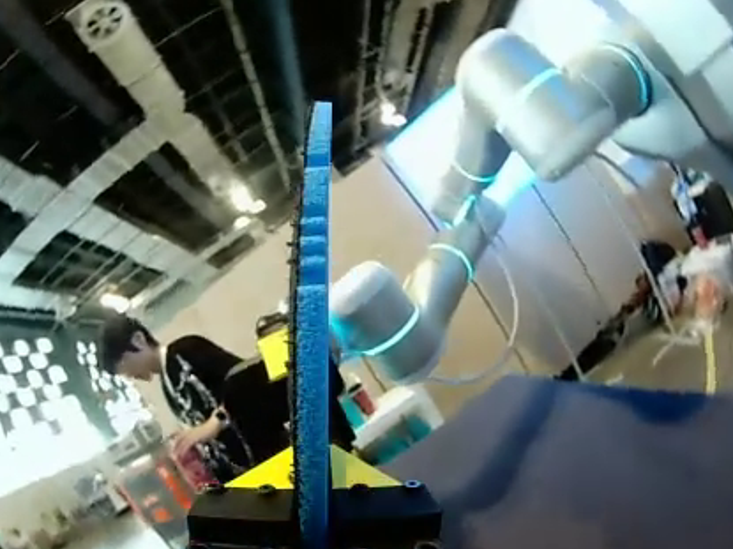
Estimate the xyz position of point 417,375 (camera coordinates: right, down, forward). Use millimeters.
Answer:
(76, 143, 521)

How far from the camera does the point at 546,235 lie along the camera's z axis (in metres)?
2.345

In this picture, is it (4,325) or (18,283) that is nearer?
(18,283)

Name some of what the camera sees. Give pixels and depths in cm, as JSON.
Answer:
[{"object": "insole", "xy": [315, 279], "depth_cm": 8.4}]

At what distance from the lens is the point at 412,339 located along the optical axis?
511 mm

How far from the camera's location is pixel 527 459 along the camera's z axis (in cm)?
56.1

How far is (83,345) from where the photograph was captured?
6.069m

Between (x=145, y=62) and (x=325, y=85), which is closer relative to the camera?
(x=145, y=62)

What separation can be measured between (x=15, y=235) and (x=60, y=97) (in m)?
2.120

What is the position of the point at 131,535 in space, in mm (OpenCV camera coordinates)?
(-3511, 4031, 3845)

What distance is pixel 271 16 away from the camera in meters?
3.784

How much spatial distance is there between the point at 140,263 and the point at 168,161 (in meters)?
2.356

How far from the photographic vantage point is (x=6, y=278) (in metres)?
3.650

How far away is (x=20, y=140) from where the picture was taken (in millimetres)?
2705

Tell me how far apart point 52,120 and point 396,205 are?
4.036m

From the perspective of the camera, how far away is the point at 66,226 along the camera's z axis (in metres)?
4.011

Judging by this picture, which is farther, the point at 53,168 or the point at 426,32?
the point at 426,32

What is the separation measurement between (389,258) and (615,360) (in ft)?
5.341
